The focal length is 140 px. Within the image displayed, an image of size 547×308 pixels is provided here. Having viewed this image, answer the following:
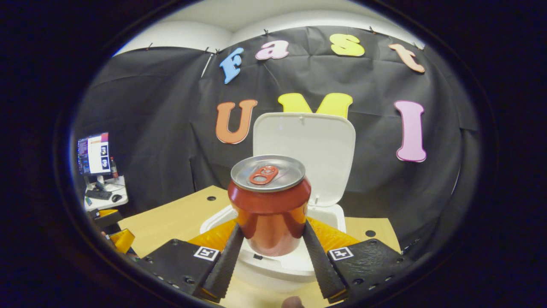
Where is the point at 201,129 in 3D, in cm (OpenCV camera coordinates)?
(-56.4, -25.5, 90.5)

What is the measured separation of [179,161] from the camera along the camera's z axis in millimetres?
923

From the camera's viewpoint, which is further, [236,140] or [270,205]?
[236,140]

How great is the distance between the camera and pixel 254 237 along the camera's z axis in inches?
4.02

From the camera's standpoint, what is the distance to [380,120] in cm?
44.3

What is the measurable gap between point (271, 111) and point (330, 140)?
0.53 m

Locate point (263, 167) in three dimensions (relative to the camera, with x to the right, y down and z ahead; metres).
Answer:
(-0.010, 0.007, 0.107)

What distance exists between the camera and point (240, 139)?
0.79 meters

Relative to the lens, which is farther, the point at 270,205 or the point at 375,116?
the point at 375,116

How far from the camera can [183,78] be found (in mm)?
752

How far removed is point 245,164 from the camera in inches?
4.38

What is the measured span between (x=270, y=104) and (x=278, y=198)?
0.69 metres

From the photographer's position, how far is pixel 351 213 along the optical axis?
22.19 inches

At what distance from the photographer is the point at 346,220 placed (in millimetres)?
554

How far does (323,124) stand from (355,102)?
0.44m

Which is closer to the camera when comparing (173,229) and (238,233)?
(238,233)

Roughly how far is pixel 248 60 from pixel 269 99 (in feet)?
1.46
